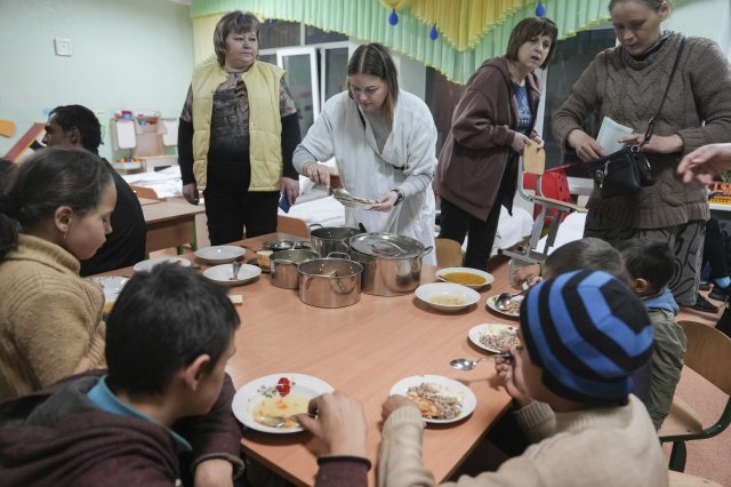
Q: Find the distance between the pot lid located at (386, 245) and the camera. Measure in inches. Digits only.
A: 89.4
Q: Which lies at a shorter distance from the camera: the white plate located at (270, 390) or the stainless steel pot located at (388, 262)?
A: white plate
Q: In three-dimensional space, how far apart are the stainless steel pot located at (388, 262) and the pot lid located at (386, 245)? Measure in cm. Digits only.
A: 20.0
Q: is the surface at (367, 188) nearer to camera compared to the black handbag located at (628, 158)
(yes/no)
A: no
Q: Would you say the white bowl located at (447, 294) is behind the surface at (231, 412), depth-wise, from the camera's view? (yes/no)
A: yes
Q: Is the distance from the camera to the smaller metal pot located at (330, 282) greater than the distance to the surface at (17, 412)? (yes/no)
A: yes
